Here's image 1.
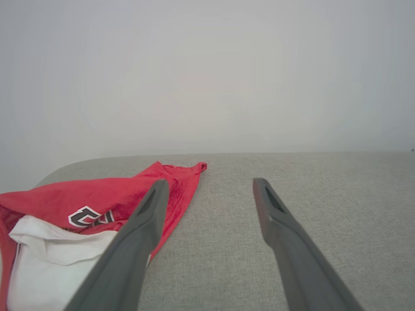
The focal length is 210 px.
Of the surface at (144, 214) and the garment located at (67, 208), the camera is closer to the surface at (144, 214).
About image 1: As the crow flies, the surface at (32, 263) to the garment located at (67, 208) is 54 mm.
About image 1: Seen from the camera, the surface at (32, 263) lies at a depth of 189 mm.
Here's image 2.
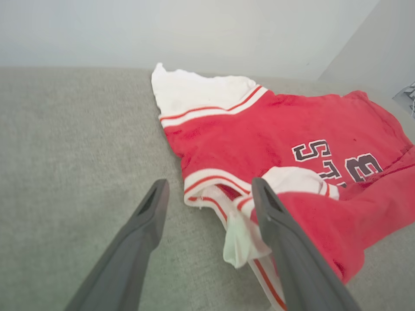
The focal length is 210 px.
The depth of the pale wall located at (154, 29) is 353 mm.
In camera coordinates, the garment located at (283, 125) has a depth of 269 mm.
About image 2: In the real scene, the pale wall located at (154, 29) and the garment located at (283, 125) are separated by 271 mm, point to point.
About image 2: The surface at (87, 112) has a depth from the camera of 224 mm.
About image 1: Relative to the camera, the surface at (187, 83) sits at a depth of 504 mm.
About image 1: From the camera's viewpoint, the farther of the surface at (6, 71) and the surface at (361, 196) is the surface at (6, 71).
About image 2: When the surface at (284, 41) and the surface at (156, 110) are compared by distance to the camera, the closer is the surface at (156, 110).
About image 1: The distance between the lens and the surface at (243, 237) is 249 mm.
